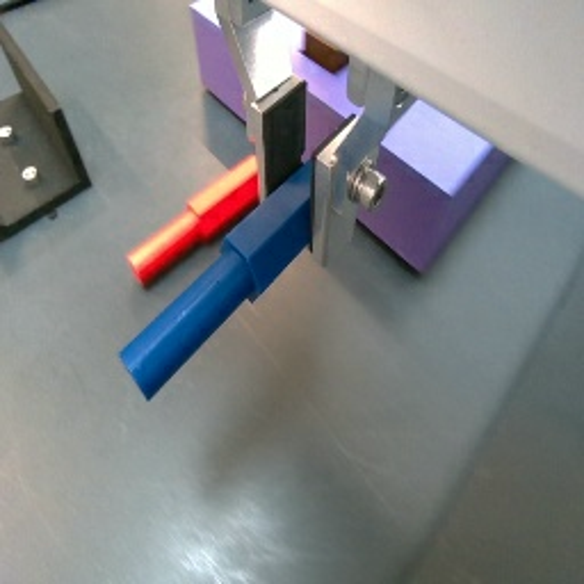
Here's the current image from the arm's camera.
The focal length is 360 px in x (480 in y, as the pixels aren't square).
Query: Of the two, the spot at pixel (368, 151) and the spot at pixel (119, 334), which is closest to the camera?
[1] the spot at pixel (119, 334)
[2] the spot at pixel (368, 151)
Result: 2
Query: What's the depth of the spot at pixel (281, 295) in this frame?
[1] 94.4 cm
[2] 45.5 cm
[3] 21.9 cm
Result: 3
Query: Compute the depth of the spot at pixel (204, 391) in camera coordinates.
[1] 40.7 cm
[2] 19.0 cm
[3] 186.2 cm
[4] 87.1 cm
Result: 2
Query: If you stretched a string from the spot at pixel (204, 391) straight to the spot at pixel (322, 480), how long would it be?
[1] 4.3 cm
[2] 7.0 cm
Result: 2
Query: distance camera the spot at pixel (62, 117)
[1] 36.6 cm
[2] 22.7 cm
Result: 2
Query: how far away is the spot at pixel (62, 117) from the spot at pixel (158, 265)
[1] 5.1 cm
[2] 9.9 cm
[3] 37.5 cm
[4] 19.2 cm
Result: 2
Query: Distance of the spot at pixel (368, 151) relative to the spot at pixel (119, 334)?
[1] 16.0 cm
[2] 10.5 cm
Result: 1
